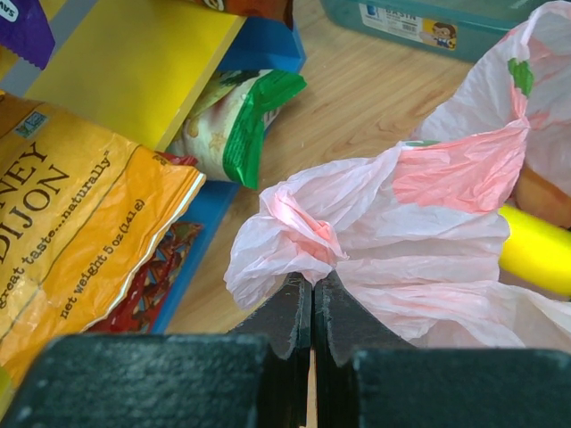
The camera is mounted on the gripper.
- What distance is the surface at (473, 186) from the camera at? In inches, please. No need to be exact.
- 6 inches
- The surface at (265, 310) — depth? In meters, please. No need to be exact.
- 0.09 meters
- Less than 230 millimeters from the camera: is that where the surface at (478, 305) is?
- yes
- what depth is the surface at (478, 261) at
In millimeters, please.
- 147 millimeters
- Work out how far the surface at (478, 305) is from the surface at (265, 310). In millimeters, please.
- 97 millimeters
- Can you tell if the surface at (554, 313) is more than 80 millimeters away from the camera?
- yes
